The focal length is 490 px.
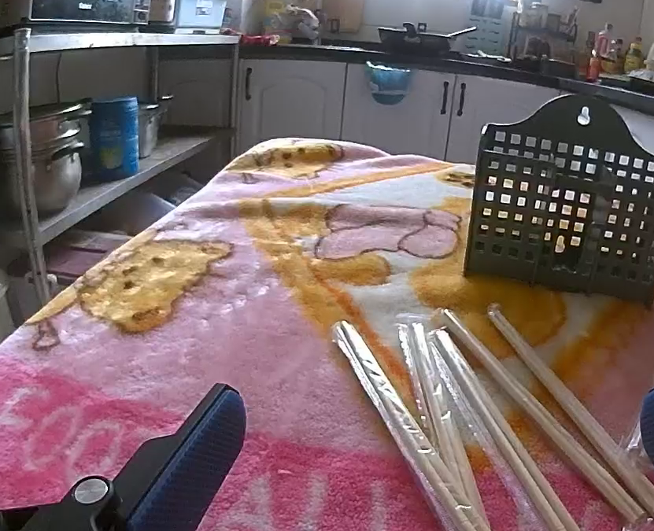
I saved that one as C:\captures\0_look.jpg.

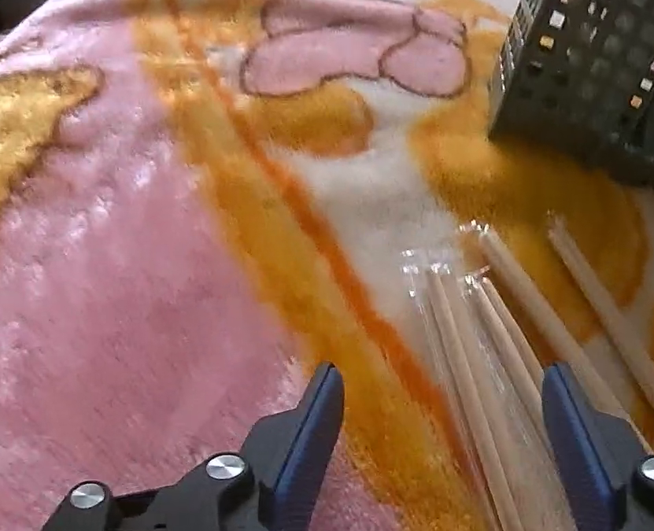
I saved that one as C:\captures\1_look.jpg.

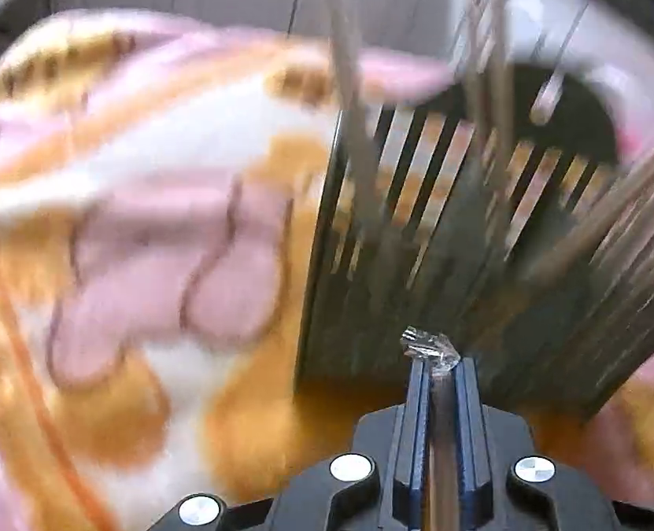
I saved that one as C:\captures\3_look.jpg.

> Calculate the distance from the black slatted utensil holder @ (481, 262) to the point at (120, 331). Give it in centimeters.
~18 centimetres.
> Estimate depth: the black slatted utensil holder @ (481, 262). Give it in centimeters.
~19 centimetres.
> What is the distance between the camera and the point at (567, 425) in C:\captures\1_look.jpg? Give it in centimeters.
~9 centimetres.
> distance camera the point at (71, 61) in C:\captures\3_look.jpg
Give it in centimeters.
~40 centimetres.
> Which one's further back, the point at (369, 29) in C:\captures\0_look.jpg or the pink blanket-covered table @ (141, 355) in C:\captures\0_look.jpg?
The point at (369, 29) in C:\captures\0_look.jpg.
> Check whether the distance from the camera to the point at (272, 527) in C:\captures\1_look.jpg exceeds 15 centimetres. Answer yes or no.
No.
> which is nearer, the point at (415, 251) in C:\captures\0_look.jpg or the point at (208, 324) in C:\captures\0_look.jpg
The point at (208, 324) in C:\captures\0_look.jpg.
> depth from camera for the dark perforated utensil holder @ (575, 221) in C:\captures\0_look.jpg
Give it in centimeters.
~35 centimetres.
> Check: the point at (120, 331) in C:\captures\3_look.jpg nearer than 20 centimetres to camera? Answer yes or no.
No.
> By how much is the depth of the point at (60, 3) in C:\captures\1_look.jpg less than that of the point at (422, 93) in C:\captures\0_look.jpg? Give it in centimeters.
142 centimetres.
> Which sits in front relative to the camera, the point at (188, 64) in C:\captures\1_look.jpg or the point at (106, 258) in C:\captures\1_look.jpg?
The point at (106, 258) in C:\captures\1_look.jpg.
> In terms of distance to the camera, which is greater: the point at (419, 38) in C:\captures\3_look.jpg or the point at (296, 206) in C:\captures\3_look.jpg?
The point at (419, 38) in C:\captures\3_look.jpg.
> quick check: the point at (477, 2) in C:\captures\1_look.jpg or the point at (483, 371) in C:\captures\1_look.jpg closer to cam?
The point at (483, 371) in C:\captures\1_look.jpg.
